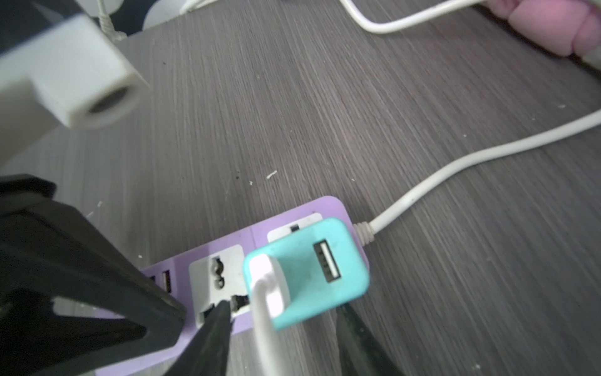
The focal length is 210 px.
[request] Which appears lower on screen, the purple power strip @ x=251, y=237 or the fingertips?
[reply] the fingertips
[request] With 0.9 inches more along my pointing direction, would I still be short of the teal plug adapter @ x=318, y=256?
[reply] no
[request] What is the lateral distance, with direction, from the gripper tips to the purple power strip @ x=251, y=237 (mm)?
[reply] left by 23 millimetres
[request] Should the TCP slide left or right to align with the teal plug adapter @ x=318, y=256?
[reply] right
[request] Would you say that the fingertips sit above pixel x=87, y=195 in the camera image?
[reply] no
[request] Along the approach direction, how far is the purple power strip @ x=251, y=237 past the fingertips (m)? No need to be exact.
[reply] around 0.03 metres
